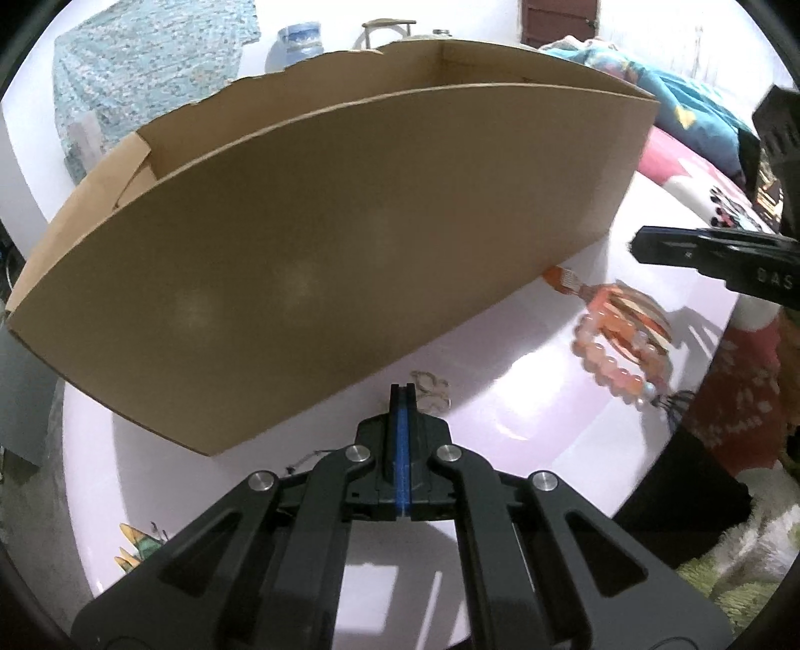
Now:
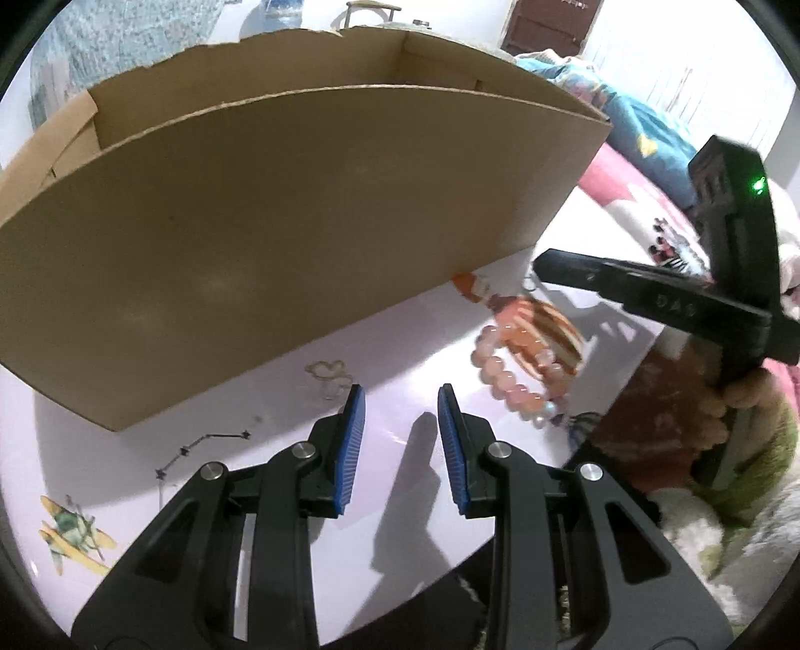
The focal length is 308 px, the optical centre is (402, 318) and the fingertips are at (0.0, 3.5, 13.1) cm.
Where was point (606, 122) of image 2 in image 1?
[653, 99]
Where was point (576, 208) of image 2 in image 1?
[639, 190]
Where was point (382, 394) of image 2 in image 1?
[493, 392]
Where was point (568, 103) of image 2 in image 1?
[613, 85]
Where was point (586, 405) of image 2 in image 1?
[680, 384]
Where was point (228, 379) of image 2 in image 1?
[332, 395]
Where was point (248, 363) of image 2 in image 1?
[349, 378]
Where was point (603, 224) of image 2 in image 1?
[666, 202]
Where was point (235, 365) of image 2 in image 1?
[332, 381]
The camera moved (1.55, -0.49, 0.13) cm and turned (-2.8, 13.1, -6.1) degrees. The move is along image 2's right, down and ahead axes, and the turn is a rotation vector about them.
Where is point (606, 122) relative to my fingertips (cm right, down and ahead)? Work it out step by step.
In image 1: (653, 99)
Lens distortion: too large to triangulate
Depth ≈ 12.7 cm
Right of the camera ≈ 12.4 cm
Down from the camera ≈ -11.9 cm
Offset = (right, down, depth) − fingertips = (12.4, -11.9, 12.7) − (0.0, 3.5, 13.1) = (12.4, -15.4, -0.4) cm
Between the fingers? no
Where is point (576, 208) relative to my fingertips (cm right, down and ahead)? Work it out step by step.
In image 1: (639, 190)
Lens distortion: too large to triangulate
Depth ≈ 24.2 cm
Right of the camera ≈ 16.3 cm
Down from the camera ≈ -10.3 cm
Offset = (right, down, depth) − fingertips = (16.3, -10.3, 24.2) − (0.0, 3.5, 13.1) = (16.3, -13.8, 11.1) cm
Between the fingers? no
